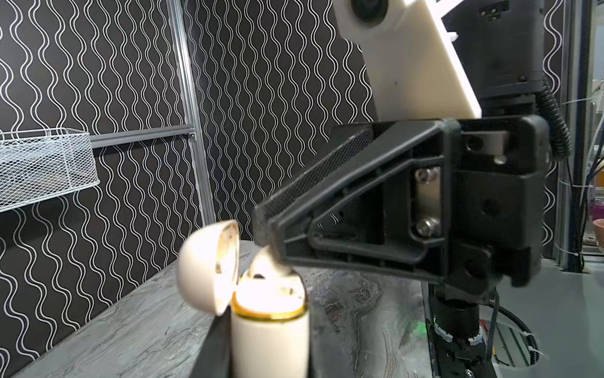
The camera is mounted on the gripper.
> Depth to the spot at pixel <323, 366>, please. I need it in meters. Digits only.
0.071
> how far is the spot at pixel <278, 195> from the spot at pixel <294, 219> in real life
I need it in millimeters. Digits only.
19
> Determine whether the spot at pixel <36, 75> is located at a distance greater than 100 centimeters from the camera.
No.
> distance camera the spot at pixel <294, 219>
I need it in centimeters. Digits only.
9.6
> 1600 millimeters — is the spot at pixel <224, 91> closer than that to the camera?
Yes.
